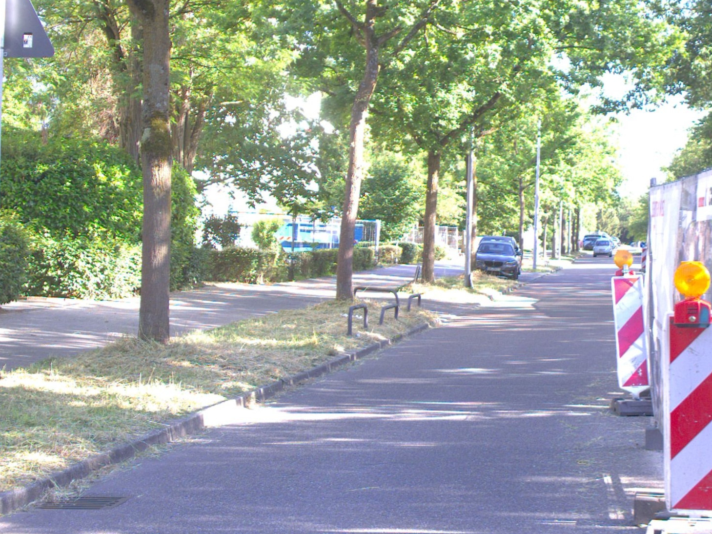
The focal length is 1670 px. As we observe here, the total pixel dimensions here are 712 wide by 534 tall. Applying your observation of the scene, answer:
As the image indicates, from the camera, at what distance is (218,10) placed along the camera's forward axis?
3771 cm

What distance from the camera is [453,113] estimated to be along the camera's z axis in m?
41.4

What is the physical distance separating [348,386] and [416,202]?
6158 centimetres

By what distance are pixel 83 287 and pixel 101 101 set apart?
857cm

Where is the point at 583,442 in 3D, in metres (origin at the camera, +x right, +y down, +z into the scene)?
(1.80, 1.38, 13.24)

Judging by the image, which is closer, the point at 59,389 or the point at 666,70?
the point at 59,389

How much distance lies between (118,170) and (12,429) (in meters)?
21.9

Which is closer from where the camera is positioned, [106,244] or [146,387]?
[146,387]

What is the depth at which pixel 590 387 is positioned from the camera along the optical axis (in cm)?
1807

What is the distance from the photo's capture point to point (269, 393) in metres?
16.2

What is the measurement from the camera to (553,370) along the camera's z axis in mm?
20408

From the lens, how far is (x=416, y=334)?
88.2ft

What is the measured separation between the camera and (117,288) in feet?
108

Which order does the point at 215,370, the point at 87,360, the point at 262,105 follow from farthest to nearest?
the point at 262,105 > the point at 87,360 > the point at 215,370

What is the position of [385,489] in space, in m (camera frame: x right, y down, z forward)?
(0.19, 1.42, 10.77)

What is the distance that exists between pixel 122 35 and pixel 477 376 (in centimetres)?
1992

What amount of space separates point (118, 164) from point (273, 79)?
4.37 m

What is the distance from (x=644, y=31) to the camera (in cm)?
4105

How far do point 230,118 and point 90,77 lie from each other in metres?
6.68

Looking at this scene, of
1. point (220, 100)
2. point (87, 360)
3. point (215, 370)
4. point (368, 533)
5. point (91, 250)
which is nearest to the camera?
point (368, 533)

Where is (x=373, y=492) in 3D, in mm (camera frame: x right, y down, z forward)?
(113, 1426, 10679)

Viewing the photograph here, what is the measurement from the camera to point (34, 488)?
1031 centimetres
